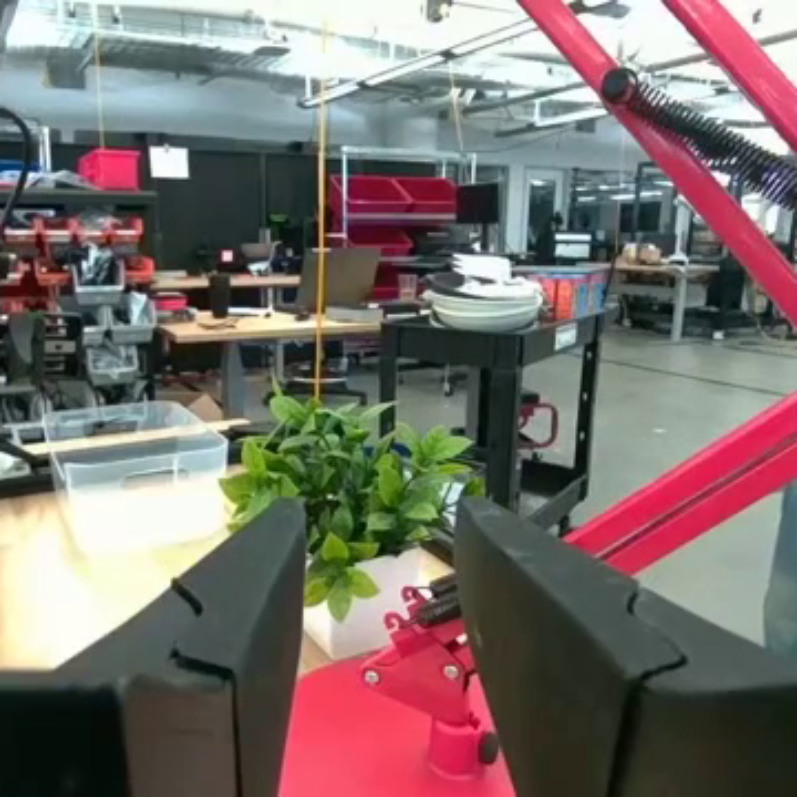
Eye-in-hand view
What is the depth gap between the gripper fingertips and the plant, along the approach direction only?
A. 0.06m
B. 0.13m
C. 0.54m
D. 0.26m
D.
